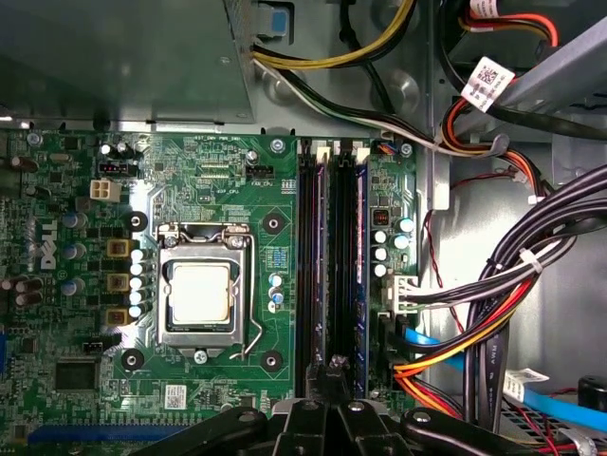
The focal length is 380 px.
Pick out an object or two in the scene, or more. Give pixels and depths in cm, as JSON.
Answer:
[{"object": "processor socket", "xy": [201, 293], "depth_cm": 19.9}]

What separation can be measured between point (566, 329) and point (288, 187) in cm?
19.6

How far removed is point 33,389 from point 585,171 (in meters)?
0.294

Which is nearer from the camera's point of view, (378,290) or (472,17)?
(472,17)

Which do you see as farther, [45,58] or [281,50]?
[281,50]

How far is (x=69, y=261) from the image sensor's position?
202 millimetres

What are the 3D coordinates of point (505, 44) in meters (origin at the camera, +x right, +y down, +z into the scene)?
(0.109, -0.101, 0.199)

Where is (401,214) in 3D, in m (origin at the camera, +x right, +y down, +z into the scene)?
(0.056, -0.011, 0.211)

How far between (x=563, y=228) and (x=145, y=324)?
0.207 meters

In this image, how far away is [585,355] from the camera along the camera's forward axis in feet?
0.767

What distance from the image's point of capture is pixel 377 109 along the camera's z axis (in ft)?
0.733

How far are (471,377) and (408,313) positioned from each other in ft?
0.165

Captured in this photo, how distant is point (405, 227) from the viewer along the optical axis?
204mm

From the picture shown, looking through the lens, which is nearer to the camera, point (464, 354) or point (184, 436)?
point (184, 436)

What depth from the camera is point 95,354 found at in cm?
20.1

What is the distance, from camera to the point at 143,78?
16.1 cm

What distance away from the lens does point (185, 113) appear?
0.204 meters

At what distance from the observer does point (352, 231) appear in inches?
7.85
